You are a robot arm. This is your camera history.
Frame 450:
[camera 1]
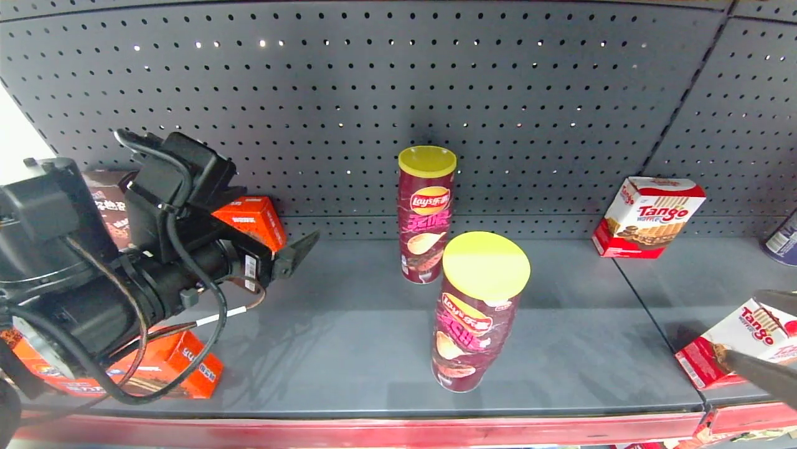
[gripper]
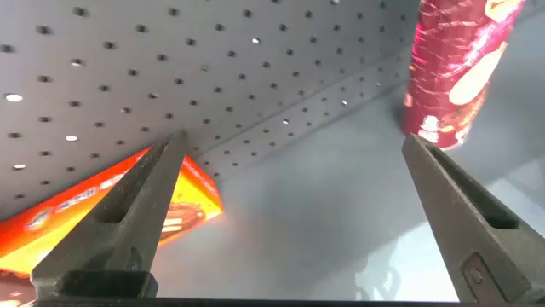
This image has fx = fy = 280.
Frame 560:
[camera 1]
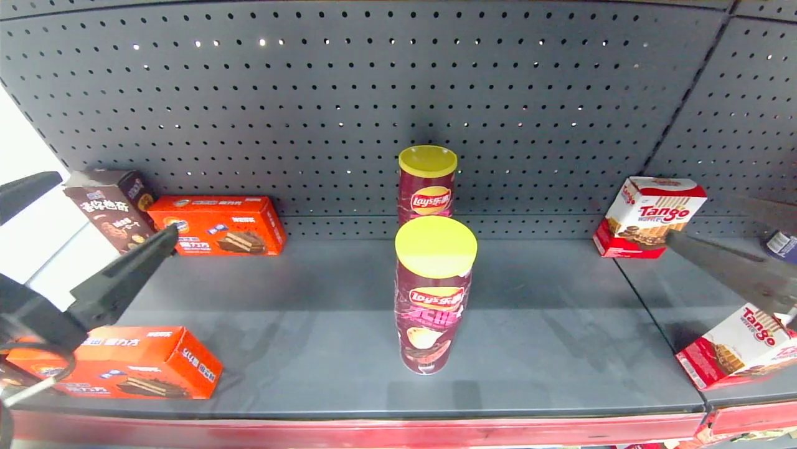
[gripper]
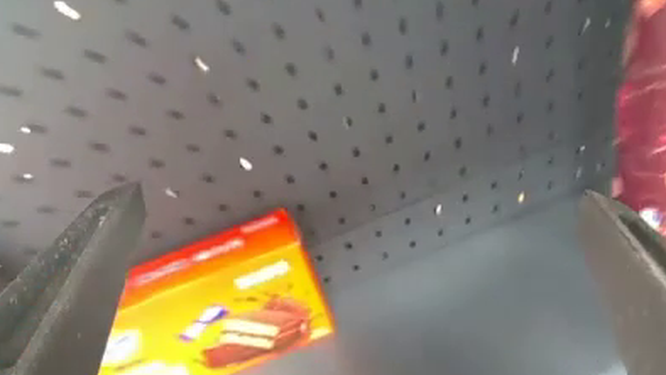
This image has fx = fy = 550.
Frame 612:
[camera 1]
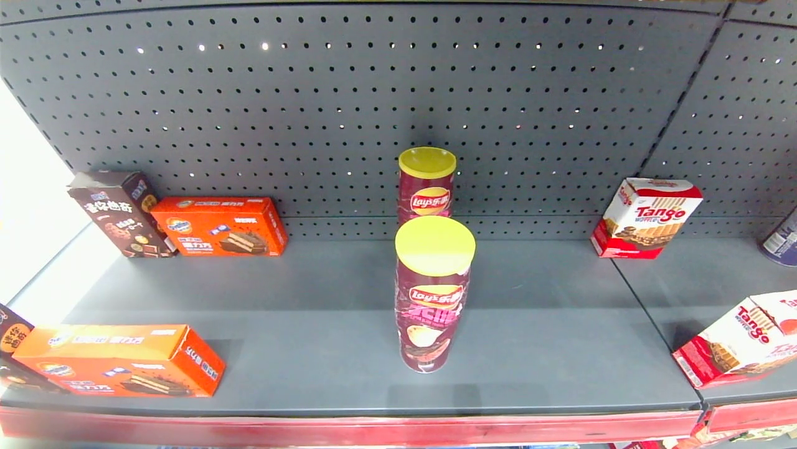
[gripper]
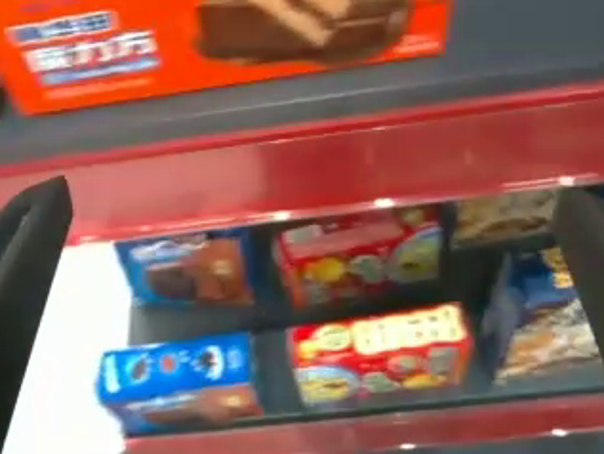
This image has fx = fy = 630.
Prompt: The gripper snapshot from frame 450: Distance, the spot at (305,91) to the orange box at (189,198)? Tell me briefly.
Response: roughly 0.161 m

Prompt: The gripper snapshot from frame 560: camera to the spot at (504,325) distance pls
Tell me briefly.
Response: 0.389 m from the camera.

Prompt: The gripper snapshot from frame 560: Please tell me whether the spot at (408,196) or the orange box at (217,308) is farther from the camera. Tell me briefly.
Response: The spot at (408,196) is the more distant one.

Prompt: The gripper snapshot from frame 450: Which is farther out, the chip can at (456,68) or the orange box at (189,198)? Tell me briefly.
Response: The orange box sits farther back.

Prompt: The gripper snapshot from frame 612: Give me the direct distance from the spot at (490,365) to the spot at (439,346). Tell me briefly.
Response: Just about 0.080 m.

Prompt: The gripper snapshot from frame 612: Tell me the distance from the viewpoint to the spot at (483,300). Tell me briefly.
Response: Maybe 0.627 m.

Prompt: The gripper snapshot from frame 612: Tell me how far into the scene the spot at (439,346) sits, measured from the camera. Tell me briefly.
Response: I'd say 0.529 m.

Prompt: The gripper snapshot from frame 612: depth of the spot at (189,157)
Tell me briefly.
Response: Somewhere near 0.244 m.

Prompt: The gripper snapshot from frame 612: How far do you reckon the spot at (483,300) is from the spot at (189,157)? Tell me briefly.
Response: Straight line: 0.454 m.

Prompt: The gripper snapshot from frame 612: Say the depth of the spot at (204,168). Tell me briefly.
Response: It's 0.247 m away.

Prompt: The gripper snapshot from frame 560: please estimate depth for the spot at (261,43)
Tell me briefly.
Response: About 0.327 m.

